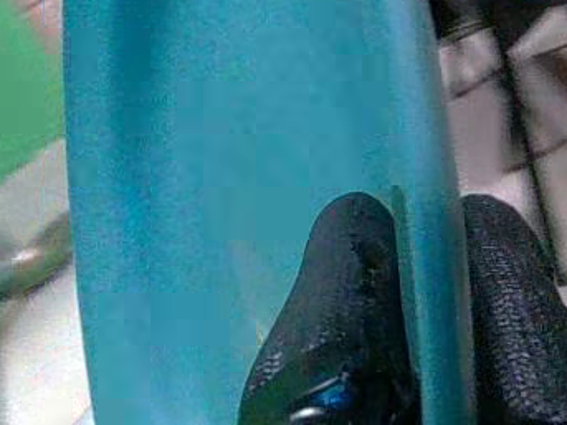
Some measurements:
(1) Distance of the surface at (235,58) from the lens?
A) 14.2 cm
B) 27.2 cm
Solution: A)
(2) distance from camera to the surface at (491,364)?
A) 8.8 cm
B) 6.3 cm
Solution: B)
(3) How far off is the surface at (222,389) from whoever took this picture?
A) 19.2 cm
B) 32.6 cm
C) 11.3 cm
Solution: A)
